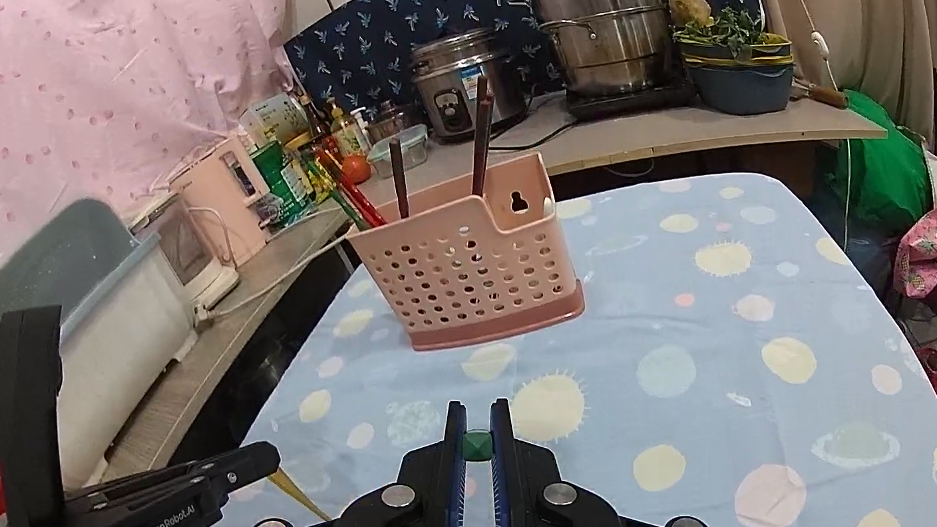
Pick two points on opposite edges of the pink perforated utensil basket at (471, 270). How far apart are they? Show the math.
Physical size ≈ 16.1 cm
Opposite edges: (440, 183), (490, 340)
Apparent size = √((490 - 440)² + (340 - 183)²) = 165 px
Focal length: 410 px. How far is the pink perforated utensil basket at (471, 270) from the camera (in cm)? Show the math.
Depth = focal length · physical size / apparent size = 410 · 16.1 / 165 = 40.0 cm
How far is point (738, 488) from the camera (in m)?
0.203
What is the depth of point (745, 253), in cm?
35.9
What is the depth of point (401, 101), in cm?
121.0
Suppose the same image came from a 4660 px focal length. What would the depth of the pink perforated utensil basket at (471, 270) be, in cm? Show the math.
Depth = focal length · physical size / apparent size = 4660 · 16.1 / 165 = 454.7 cm
